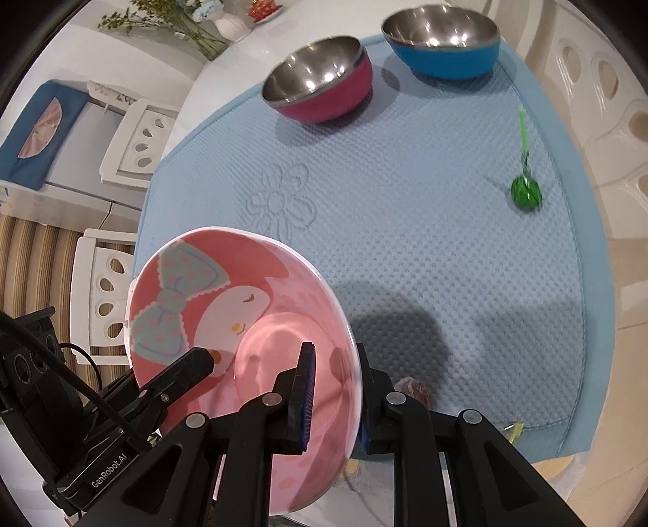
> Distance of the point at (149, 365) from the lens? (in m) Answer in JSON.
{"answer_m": 0.119}
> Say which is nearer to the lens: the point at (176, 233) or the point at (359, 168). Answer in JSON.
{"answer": "point at (359, 168)"}
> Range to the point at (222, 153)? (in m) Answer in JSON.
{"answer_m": 0.304}
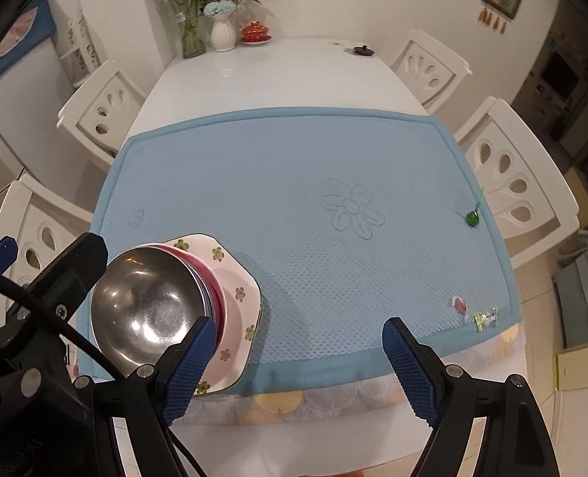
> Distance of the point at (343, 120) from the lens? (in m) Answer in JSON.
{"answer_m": 0.443}
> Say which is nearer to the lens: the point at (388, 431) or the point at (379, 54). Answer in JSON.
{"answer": "point at (388, 431)"}
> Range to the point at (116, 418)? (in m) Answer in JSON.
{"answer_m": 0.203}
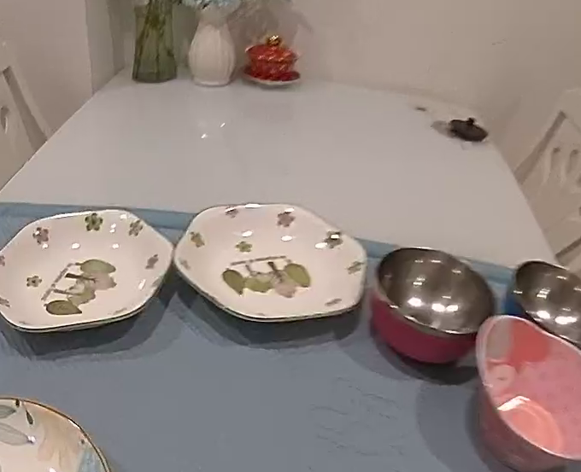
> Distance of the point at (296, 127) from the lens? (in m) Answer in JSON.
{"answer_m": 0.855}
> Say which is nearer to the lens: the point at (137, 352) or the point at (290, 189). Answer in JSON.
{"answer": "point at (137, 352)"}
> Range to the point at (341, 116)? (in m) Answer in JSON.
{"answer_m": 0.923}
